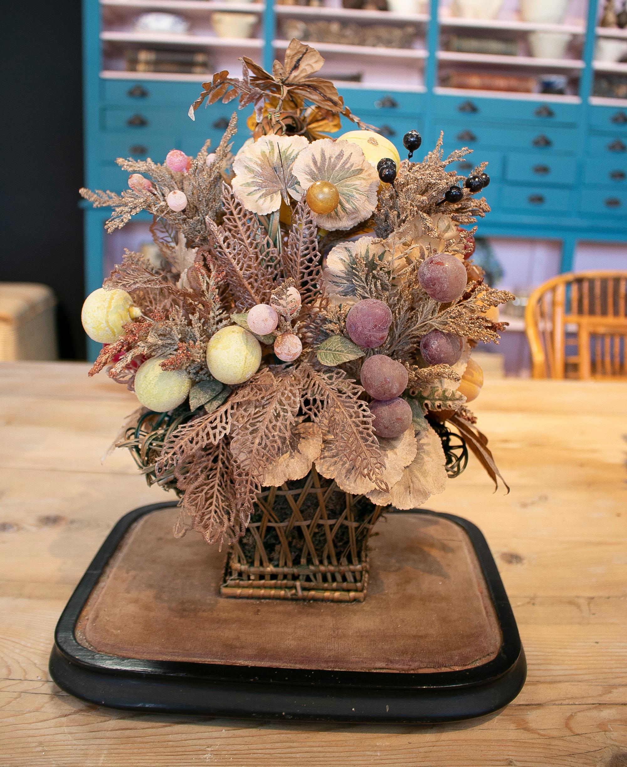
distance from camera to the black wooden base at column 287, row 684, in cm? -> About 70.5 centimeters from the camera.
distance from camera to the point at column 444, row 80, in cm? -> About 300.1 centimeters from the camera.
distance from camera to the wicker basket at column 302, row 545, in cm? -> About 79.2 centimeters from the camera.
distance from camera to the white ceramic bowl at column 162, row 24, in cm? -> About 279.9 centimeters from the camera.
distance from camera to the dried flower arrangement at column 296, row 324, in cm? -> About 71.4 centimeters from the camera.
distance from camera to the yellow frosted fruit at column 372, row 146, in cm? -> About 73.5 centimeters from the camera.
